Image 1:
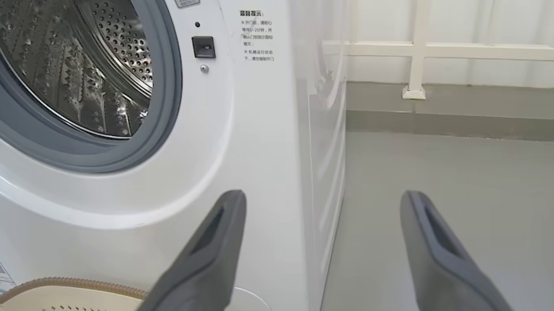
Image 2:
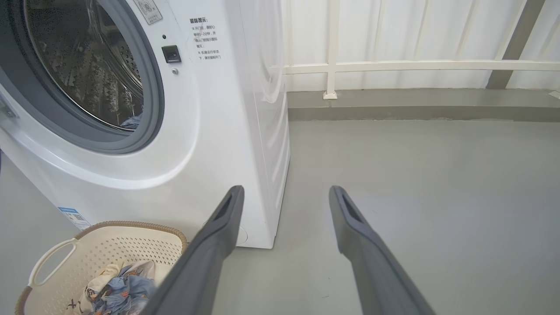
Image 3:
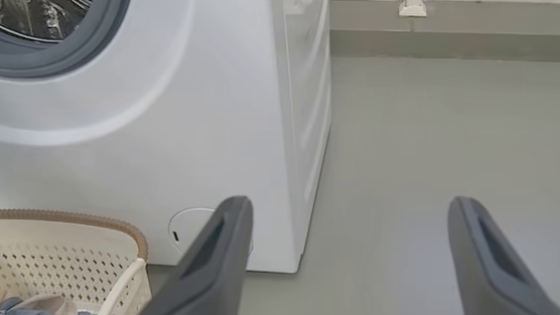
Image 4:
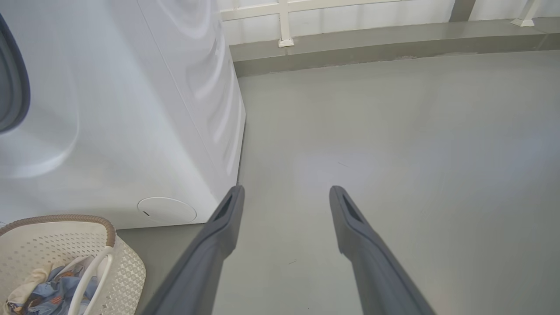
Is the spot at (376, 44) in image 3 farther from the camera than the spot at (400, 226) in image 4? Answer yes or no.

Yes

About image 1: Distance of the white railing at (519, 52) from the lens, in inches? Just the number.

39.2

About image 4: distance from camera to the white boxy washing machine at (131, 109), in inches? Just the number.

9.6

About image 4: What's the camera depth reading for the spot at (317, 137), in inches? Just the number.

24.8

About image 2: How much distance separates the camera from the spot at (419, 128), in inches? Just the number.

37.1

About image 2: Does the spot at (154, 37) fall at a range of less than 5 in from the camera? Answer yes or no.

No

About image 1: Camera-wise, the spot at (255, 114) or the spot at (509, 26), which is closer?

spot at (255, 114)

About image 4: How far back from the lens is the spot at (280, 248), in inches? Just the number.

16.2

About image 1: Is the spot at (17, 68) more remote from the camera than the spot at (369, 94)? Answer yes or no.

No

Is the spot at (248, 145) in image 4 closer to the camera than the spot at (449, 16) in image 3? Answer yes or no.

Yes

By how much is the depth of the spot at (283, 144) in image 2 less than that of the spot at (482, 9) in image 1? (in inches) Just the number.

16.9

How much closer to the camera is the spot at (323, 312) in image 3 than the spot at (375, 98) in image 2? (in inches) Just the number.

18.7

